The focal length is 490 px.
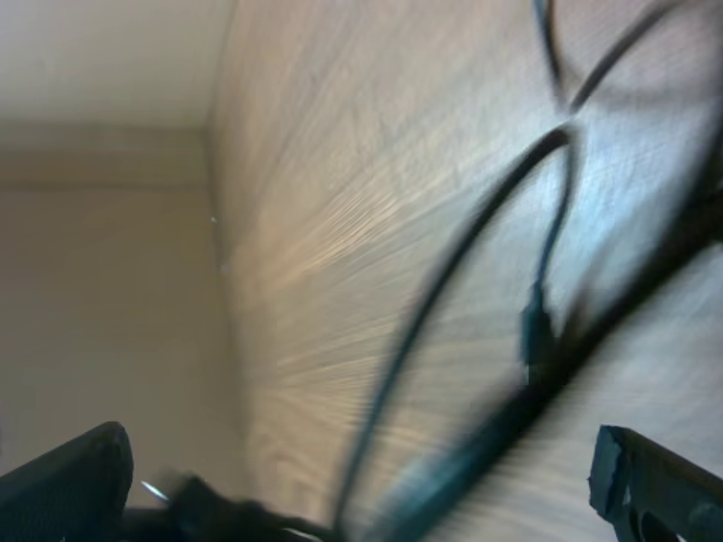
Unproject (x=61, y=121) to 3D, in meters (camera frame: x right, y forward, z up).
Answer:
(-0.500, 0.813, 0.250)

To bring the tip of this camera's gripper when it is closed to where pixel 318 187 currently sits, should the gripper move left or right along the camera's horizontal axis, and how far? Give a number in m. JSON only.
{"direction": "left", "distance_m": 0.039}

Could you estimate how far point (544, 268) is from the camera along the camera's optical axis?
0.210m

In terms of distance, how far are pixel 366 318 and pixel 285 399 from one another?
0.276m

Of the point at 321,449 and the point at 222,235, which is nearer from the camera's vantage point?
the point at 321,449

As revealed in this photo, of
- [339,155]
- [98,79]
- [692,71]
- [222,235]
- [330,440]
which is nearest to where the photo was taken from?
[692,71]

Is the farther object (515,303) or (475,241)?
(475,241)

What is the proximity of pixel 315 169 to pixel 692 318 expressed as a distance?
0.337m

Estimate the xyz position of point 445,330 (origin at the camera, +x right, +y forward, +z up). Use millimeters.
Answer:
(48, 282, -34)

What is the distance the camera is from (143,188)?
871mm

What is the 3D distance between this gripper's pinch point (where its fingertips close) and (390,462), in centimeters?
28.9

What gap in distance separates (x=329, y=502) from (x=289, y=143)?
36.4cm

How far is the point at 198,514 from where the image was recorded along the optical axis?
138 millimetres

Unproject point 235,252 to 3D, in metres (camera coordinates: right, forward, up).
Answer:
(-0.198, 0.773, 0.030)

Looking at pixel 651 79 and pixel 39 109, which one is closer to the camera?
pixel 651 79

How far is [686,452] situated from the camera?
0.162 m

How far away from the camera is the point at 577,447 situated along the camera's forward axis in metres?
0.203

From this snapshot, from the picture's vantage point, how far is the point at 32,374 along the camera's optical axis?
752 mm

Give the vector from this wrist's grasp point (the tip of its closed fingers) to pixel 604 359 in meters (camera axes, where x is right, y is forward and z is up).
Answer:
(0.093, 0.092, 0.000)

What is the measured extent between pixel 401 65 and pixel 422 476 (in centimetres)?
26.3

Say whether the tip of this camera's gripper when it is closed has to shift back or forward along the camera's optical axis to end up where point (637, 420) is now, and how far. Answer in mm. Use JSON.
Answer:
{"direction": "forward", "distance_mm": 82}

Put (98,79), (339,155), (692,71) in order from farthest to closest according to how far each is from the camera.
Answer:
(98,79)
(339,155)
(692,71)

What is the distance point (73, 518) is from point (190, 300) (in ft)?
2.738

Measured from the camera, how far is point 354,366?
0.402m

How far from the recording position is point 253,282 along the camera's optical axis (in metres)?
0.689

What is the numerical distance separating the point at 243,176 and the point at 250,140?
6.8 centimetres

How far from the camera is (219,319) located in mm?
885
